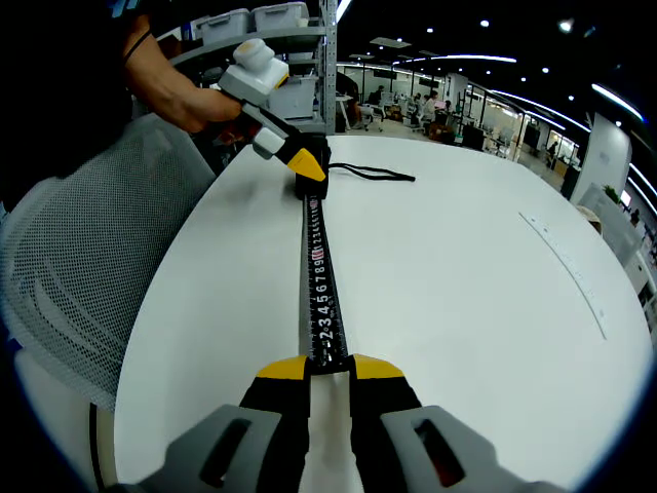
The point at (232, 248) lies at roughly 224 millimeters from the camera.
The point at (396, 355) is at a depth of 141 millimeters.
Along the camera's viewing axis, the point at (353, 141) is 553 millimeters out.
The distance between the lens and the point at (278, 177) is 362 millimeters.
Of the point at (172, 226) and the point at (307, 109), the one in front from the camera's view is the point at (172, 226).
